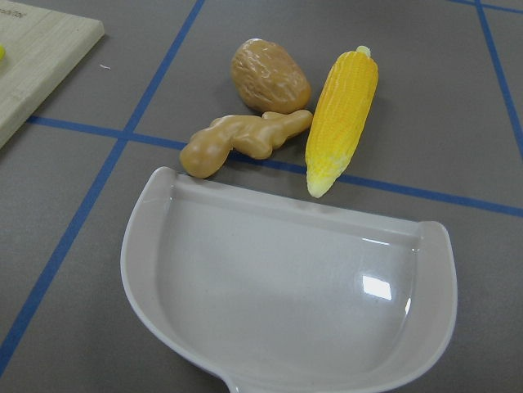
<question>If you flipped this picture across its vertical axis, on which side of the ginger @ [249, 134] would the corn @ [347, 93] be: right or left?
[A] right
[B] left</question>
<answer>B</answer>
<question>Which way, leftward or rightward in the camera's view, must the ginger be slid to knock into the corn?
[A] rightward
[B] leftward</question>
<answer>A</answer>
